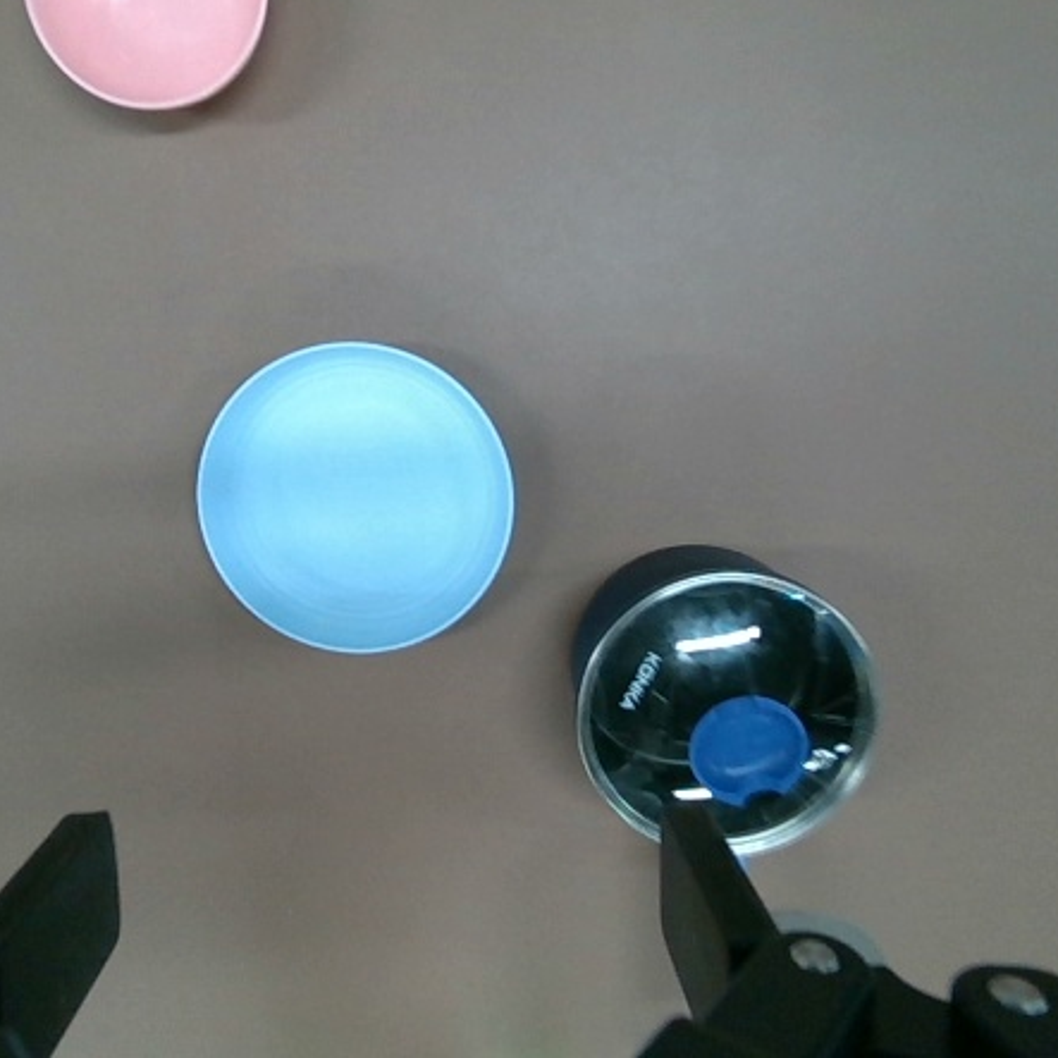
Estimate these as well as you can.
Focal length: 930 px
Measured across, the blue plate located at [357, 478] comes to twenty centimetres.
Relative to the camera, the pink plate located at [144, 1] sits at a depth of fifty-six centimetres.
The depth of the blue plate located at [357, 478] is sixty centimetres.
